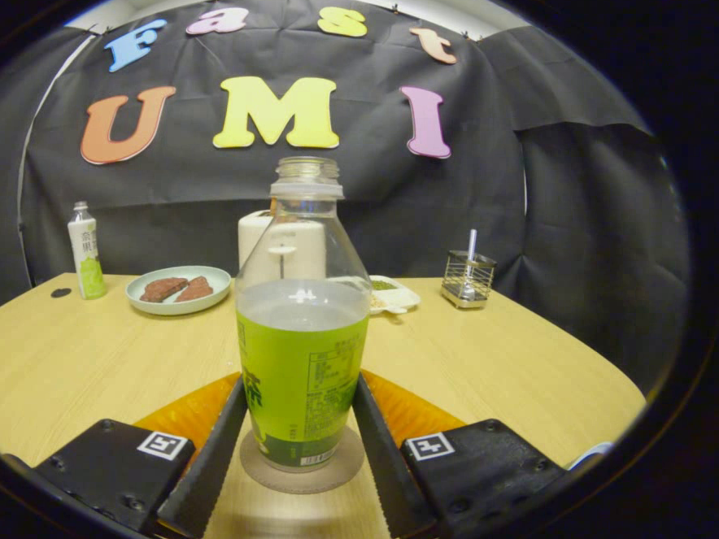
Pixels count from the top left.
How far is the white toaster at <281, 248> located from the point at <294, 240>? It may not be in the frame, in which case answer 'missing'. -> 0.6 centimeters
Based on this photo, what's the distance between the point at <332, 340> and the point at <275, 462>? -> 11.3 centimeters
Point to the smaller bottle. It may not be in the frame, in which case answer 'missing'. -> <84, 250>
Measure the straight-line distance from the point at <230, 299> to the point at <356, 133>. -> 57.2 centimeters
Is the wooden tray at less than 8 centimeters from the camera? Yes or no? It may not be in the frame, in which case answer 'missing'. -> missing
